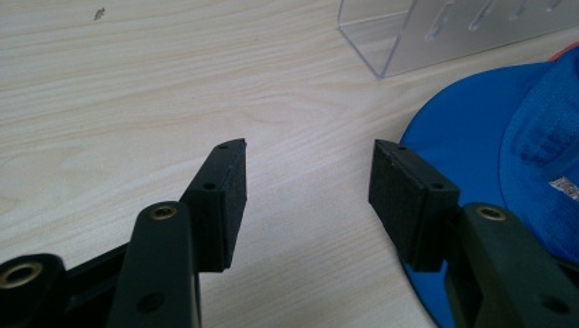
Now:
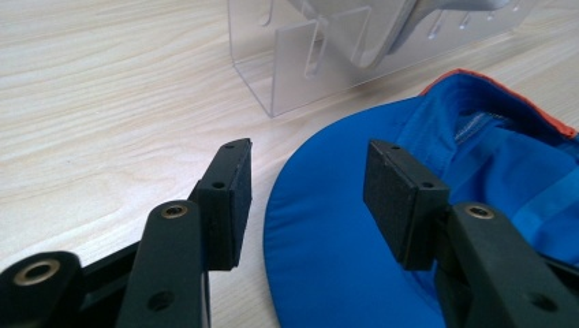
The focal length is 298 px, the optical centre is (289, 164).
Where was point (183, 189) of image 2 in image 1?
[300, 133]
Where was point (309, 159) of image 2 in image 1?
[440, 110]
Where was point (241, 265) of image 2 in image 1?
[359, 207]
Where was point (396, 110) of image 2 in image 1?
[526, 72]
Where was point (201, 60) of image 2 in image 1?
[305, 20]
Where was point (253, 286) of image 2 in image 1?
[373, 227]
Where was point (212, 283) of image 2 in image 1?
[334, 219]
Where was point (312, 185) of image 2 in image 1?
[439, 136]
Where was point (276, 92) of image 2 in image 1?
[395, 49]
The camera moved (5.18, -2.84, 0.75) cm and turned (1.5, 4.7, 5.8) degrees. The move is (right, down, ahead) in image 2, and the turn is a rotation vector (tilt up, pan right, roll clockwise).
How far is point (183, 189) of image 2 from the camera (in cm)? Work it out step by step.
Same point in image 1: (300, 133)
Lens distortion: small
Without the rotation = (300, 133) rotated by (-1.5, -4.7, -5.8) degrees = (273, 141)
Parallax in x = 273 - 183 = 90 px
Pixels from centre = 273 - 289 = -16 px
Depth = (focal length * move right - pixels from centre * move ahead) / parallax = (298 * 5.18 - (-16) * 0.75) / 90 = (1543.64 - (-12)) / 90 = 1555.64 / 90 = 17.3 cm
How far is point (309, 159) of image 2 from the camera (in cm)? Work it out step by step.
Same point in image 1: (440, 110)
Lens distortion: small
Without the rotation = (440, 110) rotated by (-1.5, -4.7, -5.8) degrees = (404, 107)
Parallax in x = 404 - 309 = 95 px
Pixels from centre = 404 - 289 = 115 px
Depth = (focal length * move right - pixels from centre * move ahead) / parallax = (298 * 5.18 - 115 * 0.75) / 95 = (1543.64 - 86.25) / 95 = 1457.39 / 95 = 15.3 cm
